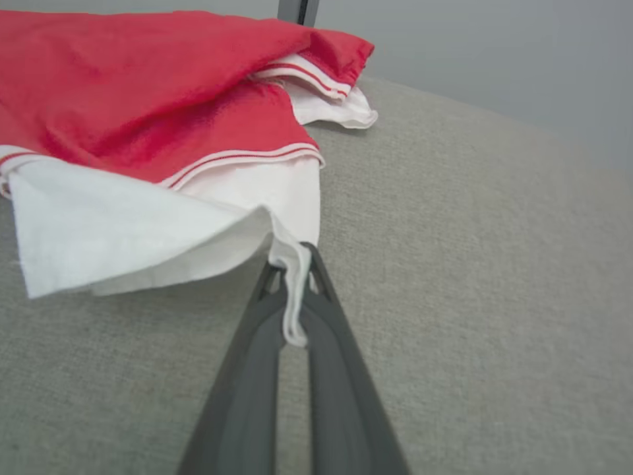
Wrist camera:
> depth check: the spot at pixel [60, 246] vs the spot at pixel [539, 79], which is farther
The spot at pixel [539, 79].
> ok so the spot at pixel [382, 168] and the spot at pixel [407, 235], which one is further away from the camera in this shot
The spot at pixel [382, 168].
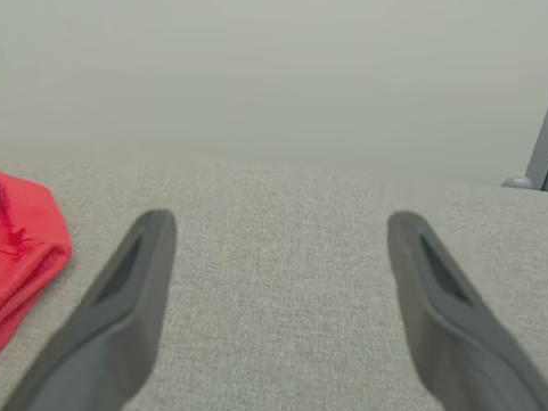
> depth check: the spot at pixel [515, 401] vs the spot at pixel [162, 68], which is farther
The spot at pixel [162, 68].
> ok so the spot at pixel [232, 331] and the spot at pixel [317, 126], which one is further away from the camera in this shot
The spot at pixel [317, 126].
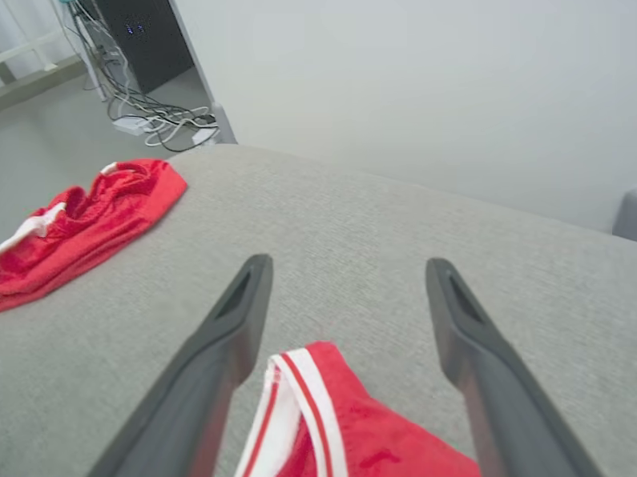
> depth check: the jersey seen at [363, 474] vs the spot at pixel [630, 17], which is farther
The spot at pixel [630, 17].
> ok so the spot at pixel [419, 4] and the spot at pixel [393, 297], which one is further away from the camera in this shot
The spot at pixel [419, 4].
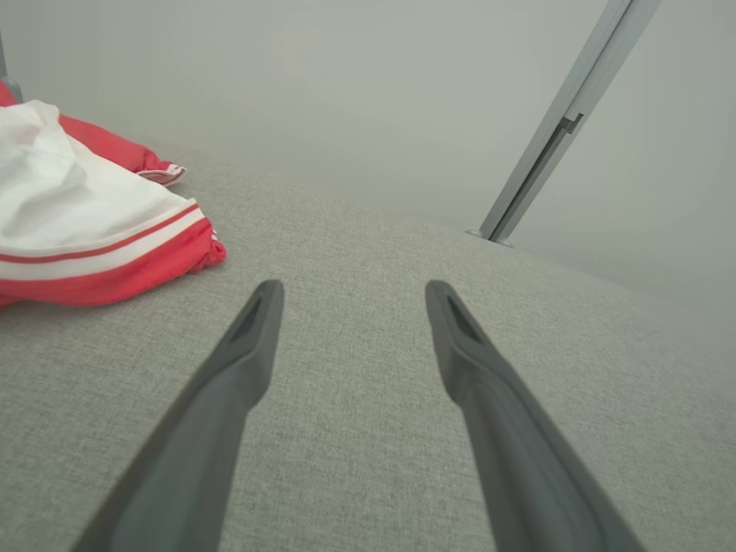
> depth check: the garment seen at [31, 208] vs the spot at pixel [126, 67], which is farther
The spot at pixel [126, 67].
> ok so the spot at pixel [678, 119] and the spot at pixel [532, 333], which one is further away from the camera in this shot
The spot at pixel [678, 119].
